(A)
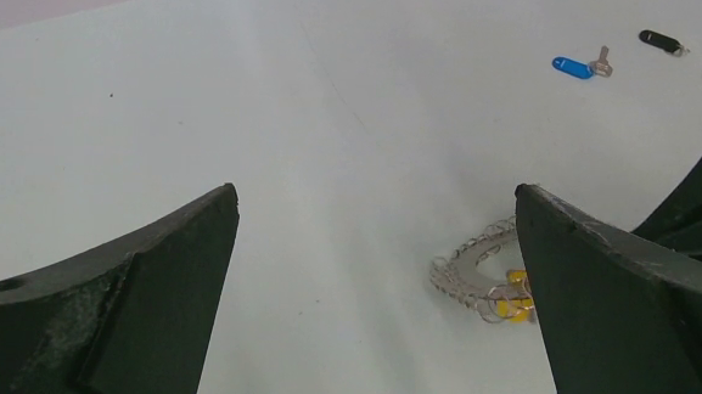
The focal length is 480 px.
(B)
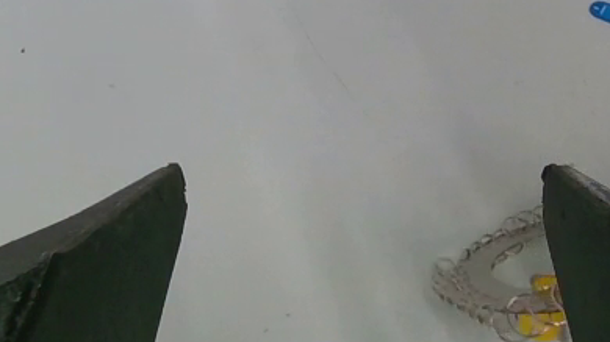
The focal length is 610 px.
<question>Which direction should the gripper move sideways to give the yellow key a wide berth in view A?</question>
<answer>left</answer>
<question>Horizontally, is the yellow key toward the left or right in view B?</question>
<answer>right</answer>
